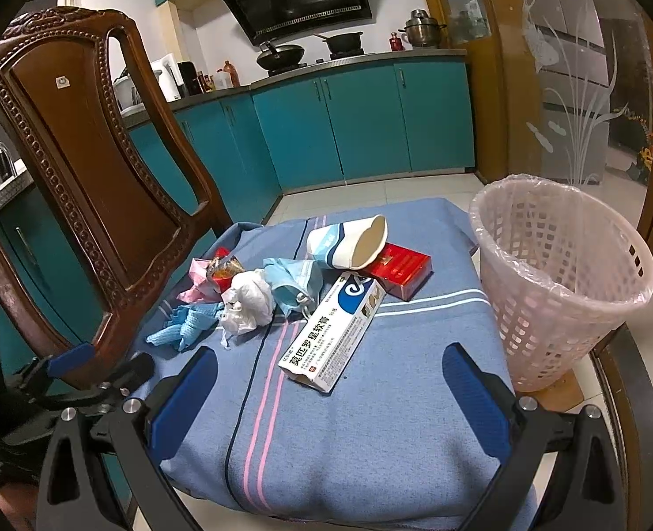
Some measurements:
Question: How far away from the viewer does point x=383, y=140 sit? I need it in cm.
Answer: Approximately 146.1 cm.

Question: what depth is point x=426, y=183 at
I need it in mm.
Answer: Estimated at 1479 mm.

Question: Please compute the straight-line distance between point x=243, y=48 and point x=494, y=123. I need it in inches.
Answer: Close to 71.6 in.

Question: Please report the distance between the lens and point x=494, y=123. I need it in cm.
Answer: Close to 103.4 cm.

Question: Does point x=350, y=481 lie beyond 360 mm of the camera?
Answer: No

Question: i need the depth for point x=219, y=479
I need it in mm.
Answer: Roughly 169 mm from the viewpoint.

